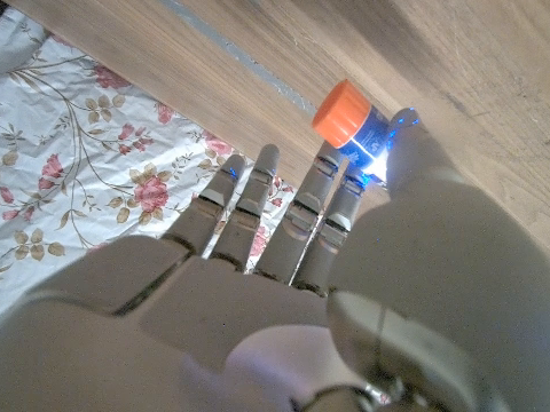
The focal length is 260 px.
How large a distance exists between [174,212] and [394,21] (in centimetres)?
42.3

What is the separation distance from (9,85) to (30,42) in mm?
71

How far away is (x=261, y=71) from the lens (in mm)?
269

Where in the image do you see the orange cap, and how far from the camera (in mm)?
(340,111), 116 mm

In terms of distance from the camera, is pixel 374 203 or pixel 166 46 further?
pixel 374 203

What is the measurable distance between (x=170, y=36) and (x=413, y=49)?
246 millimetres

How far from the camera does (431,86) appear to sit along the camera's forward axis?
0.194 metres

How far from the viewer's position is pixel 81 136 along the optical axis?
1.445ft

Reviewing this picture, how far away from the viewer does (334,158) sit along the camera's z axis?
0.440 ft

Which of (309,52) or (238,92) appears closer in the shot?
(309,52)

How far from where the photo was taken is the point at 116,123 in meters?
0.457

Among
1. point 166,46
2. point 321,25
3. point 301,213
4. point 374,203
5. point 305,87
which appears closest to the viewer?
point 301,213

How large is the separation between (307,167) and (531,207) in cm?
28.1

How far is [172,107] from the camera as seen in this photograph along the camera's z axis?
0.463 meters

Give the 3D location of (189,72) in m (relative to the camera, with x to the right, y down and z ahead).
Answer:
(-0.107, -0.156, 0.336)

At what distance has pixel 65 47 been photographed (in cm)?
44.3

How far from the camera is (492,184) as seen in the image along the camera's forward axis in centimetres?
25.9

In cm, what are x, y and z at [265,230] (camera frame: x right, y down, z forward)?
(-1.9, 4.8, 53.4)
